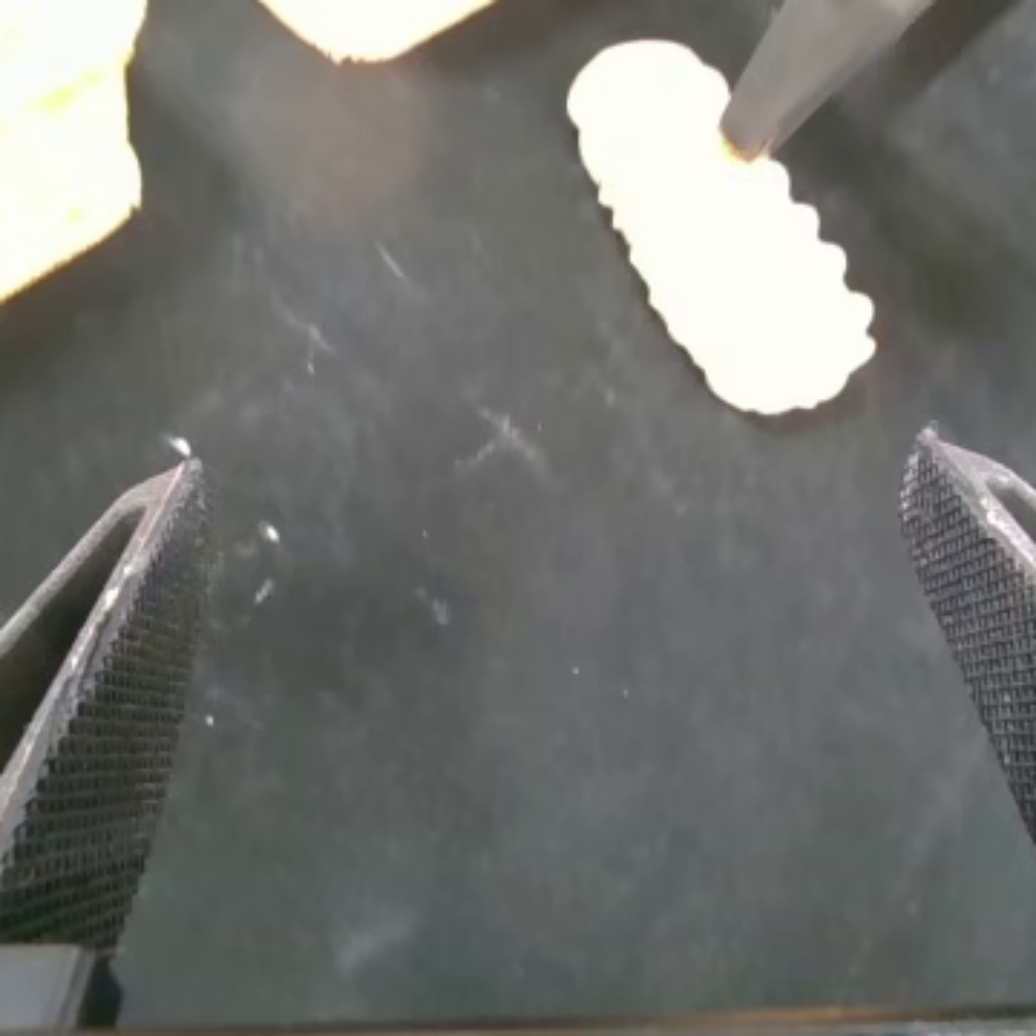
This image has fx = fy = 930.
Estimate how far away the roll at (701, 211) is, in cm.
33.6
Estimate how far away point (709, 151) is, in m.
0.32
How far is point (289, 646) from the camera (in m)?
0.24
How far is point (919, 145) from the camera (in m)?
0.42
